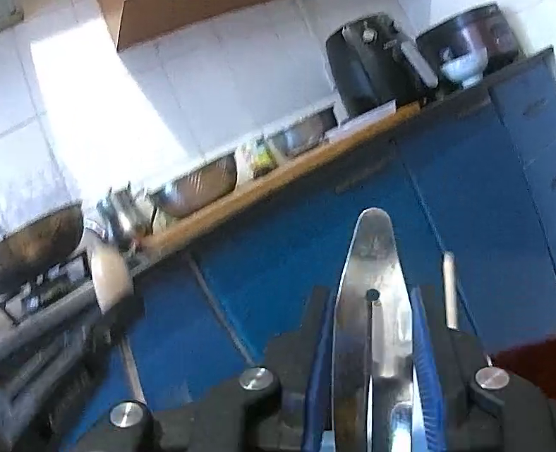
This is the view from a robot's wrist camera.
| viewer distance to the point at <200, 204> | 848 mm |
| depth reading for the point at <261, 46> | 1317 mm |
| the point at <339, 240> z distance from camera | 801 mm |
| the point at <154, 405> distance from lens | 649 mm |
